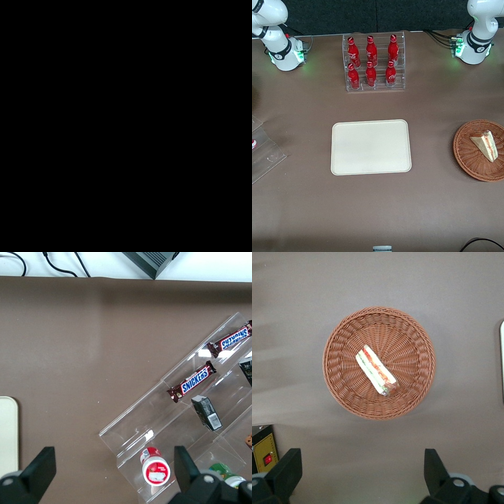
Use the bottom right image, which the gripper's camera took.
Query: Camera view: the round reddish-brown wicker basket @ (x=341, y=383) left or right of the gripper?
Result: left
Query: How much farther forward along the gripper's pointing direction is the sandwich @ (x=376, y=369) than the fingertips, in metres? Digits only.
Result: 0.361
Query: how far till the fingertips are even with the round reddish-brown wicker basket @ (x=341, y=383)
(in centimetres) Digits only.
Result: 43.5
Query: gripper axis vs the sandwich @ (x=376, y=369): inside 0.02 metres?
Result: No.
